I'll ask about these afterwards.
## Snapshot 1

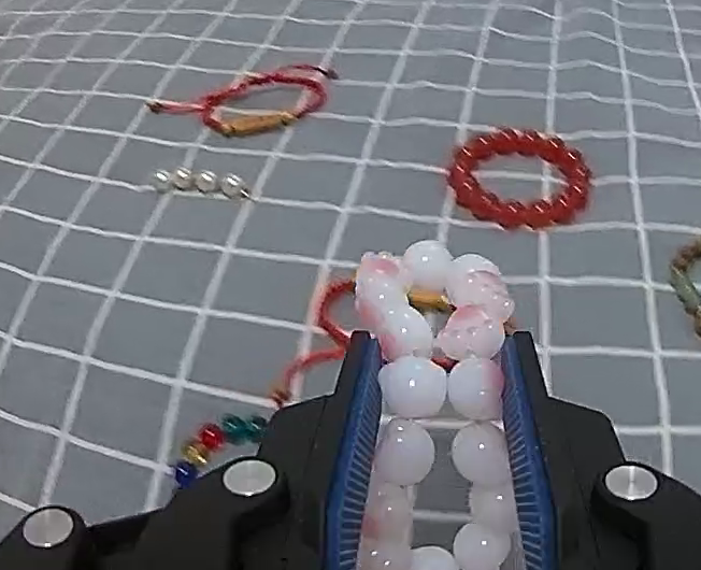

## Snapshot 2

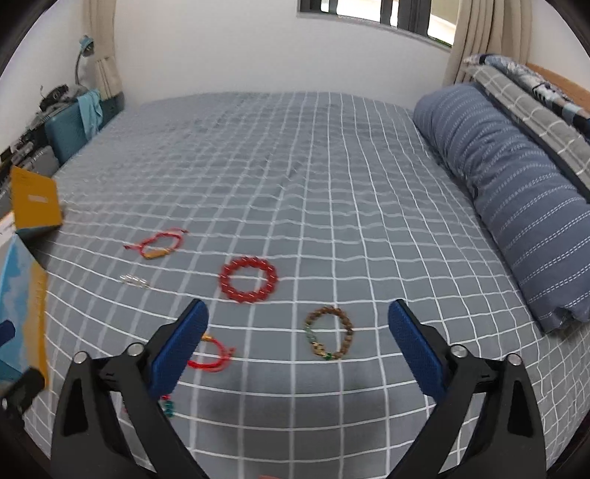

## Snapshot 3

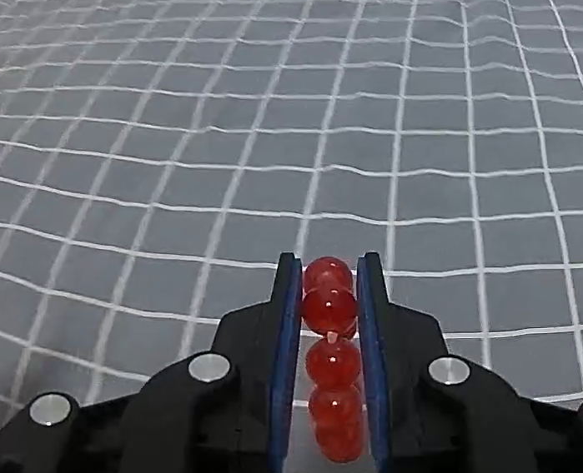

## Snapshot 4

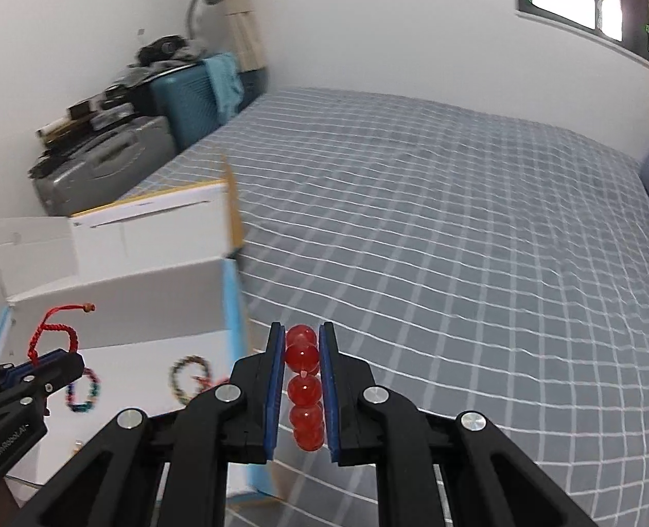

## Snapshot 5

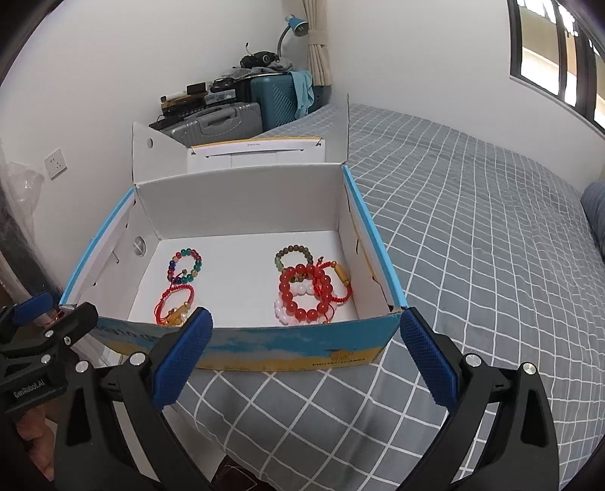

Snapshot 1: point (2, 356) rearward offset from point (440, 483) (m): 0.05
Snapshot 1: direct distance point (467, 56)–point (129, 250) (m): 0.25
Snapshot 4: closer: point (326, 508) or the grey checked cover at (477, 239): point (326, 508)
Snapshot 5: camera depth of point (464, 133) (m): 0.85
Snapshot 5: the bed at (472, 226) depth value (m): 0.41
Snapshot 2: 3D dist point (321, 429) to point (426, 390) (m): 0.17
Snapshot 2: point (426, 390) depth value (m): 0.06
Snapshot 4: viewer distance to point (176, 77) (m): 0.81
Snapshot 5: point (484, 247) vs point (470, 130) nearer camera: point (484, 247)
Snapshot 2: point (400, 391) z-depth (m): 0.19
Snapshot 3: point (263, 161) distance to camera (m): 0.33
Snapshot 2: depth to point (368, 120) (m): 0.72
